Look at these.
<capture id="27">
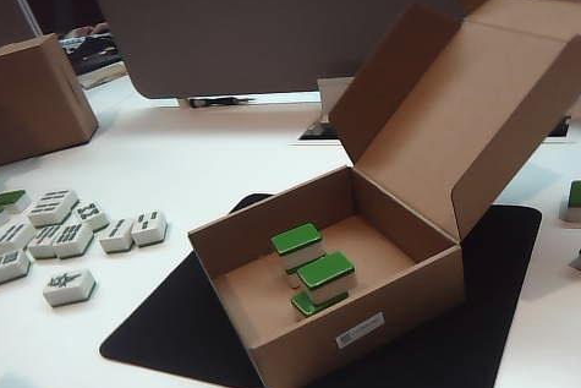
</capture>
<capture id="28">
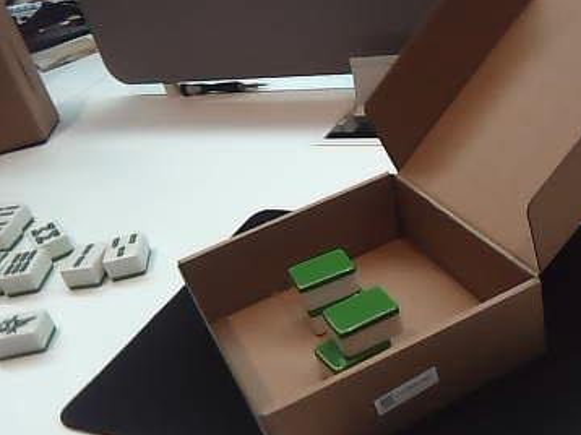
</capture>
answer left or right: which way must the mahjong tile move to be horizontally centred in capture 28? Right
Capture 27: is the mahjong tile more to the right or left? Left
